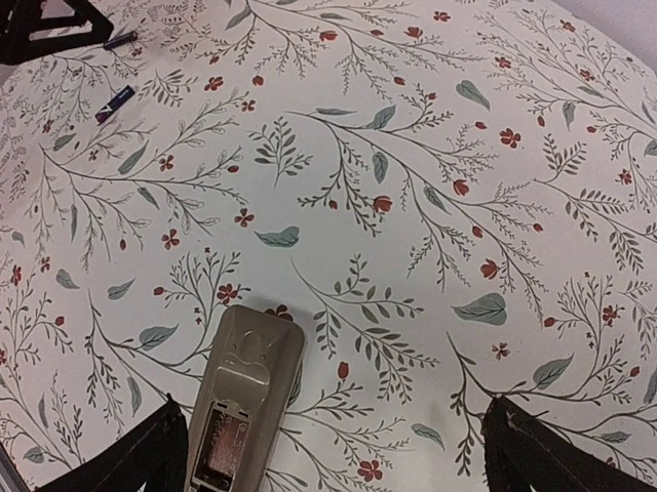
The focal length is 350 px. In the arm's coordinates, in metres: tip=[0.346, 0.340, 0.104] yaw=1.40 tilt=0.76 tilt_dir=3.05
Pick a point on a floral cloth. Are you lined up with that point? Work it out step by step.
Floral cloth: pixel (416, 179)
Going straight down, the gripper lands at: (348, 389)
Gap right in the picture ≈ 0.048 m
Gap up in the picture ≈ 0.126 m
Picture right, in the arm's axes = (cos(yaw), sin(yaw)) = (cos(1.40), sin(1.40)) = (0.170, 0.985)
Picture up, in the arm's axes = (-sin(yaw), cos(yaw)) = (-0.985, 0.170)
Move = gap right · picture right + gap up · picture up = 0.048 · (0.170, 0.985) + 0.126 · (-0.985, 0.170) = (-0.116, 0.069) m
Goal = tip + move = (0.346, 0.340) + (-0.116, 0.069) = (0.230, 0.409) m
Length of the move = √((-0.116)² + 0.069²) = 0.135 m
Lined up (within 0.02 m)? 0.135 ≥ 0.02, so no
